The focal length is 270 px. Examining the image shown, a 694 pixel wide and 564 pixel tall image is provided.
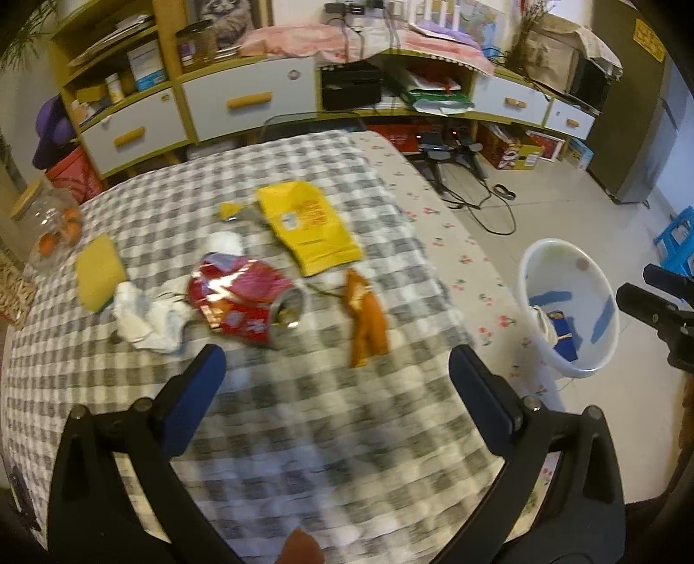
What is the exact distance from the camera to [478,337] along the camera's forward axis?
0.651ft

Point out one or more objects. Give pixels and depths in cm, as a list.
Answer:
- crumpled white paper tissue (148, 317): 16.1 cm
- checked tablecloth (304, 425): 15.9 cm
- matt yellow packet (310, 226): 24.2 cm

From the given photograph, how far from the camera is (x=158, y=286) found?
0.225 m

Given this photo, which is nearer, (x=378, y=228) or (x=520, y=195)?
(x=378, y=228)

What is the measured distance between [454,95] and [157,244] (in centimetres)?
94.0

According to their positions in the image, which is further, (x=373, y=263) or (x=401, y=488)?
(x=373, y=263)

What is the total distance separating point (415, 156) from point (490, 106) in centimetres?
39.3

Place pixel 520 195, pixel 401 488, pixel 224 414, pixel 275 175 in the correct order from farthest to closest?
pixel 520 195 > pixel 275 175 > pixel 224 414 > pixel 401 488

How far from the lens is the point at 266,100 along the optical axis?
0.589m

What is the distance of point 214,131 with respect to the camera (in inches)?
24.60

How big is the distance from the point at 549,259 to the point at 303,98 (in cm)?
68.7

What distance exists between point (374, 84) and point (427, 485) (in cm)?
87.0

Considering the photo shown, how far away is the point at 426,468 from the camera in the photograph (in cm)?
13.7

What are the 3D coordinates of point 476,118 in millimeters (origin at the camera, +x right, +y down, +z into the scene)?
(508, -562, 753)

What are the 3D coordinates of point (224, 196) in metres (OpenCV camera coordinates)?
(-0.135, -0.093, 0.295)

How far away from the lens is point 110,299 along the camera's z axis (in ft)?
0.677

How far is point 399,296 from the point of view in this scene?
8.54 inches

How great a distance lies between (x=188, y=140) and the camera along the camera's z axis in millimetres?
627
